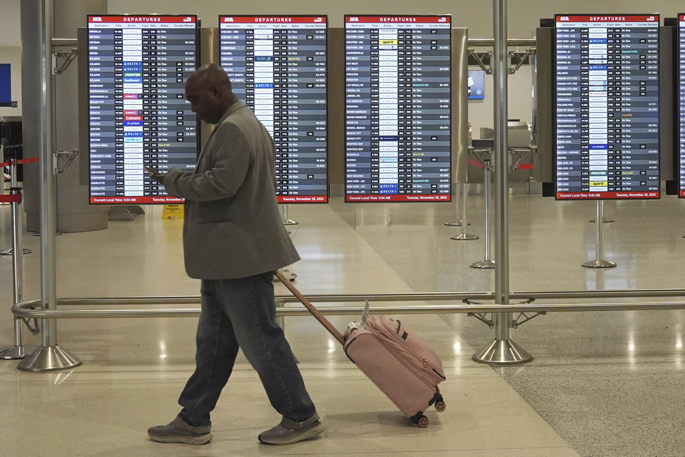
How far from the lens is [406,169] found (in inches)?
187

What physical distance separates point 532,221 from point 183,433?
8777mm

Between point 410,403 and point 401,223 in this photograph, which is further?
point 401,223

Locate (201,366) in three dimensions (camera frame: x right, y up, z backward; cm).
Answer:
(-60, -58, -329)

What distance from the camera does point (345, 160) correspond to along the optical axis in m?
4.73

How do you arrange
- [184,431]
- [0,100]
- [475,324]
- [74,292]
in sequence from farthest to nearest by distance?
[0,100] → [74,292] → [475,324] → [184,431]

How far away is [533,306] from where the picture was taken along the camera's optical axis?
4.37 metres

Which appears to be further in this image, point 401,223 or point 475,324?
point 401,223

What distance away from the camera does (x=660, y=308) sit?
454 cm

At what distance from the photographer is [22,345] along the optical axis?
15.4 ft

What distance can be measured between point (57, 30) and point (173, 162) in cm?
672

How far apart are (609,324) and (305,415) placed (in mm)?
2938

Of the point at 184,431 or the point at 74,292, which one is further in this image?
the point at 74,292

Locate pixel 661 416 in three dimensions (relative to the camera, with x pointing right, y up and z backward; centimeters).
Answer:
(146, -86, -355)

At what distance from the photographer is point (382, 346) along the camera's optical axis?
11.5 feet

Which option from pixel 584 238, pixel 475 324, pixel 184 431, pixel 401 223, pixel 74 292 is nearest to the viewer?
pixel 184 431

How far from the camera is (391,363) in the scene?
11.5ft

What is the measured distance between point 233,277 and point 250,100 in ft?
5.95

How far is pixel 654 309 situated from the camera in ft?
14.7

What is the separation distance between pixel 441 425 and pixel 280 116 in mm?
2123

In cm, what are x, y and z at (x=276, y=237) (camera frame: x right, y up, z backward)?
(-27, -4, -320)

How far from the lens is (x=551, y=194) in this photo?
4.76 metres

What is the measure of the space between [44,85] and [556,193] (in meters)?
3.05
